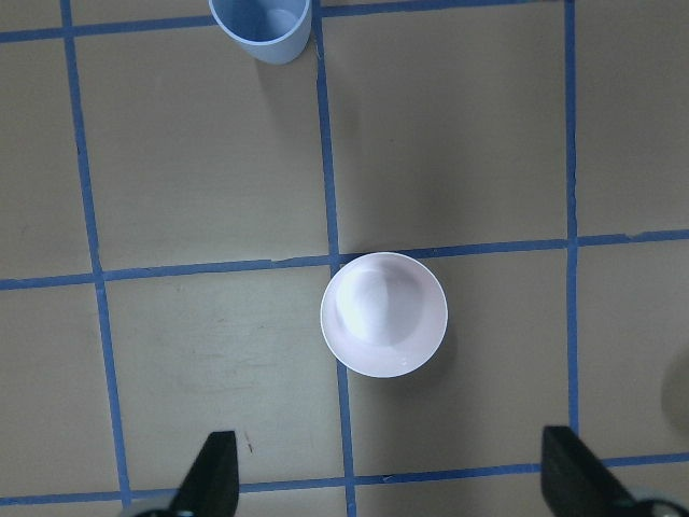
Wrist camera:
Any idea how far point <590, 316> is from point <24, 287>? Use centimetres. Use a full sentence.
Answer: distance from point <590, 316> to point <24, 287> is roughly 57.6 cm
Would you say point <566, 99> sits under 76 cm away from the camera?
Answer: yes
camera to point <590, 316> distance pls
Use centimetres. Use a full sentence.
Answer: The range from the camera to point <590, 316> is 50.8 cm.
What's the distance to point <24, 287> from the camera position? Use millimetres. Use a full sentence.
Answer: The camera sees point <24, 287> at a depth of 504 mm.
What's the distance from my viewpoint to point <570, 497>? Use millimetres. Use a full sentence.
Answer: The depth of point <570, 497> is 127 mm.
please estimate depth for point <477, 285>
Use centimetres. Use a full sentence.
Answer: From where the picture was taken, point <477, 285> is about 50.4 cm away.
